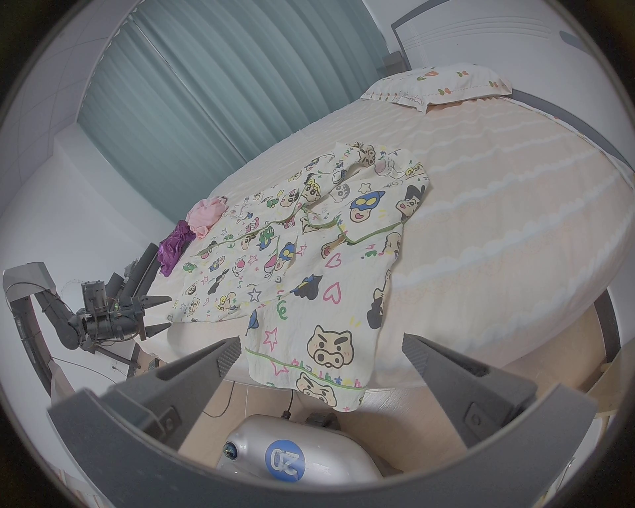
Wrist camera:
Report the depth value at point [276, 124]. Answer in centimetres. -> The depth is 128.9 cm.
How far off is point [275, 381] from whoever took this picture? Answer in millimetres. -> The depth is 169 mm.
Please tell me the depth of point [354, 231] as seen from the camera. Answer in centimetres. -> Roughly 20.7 cm from the viewpoint.
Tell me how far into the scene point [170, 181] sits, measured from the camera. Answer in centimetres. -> Roughly 159.0 cm from the viewpoint.
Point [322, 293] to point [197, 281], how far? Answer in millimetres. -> 368 mm
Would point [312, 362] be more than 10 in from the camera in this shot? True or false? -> false
